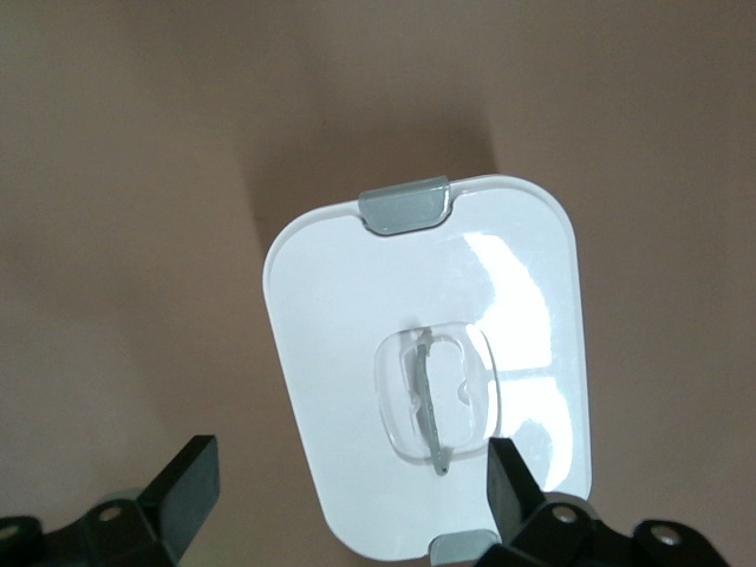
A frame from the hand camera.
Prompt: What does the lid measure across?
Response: 236 mm

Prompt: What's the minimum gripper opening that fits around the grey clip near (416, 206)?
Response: 32 mm

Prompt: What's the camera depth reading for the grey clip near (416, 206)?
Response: 319 mm

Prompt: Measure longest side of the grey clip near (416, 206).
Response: 62 mm

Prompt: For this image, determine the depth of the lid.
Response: 350 mm

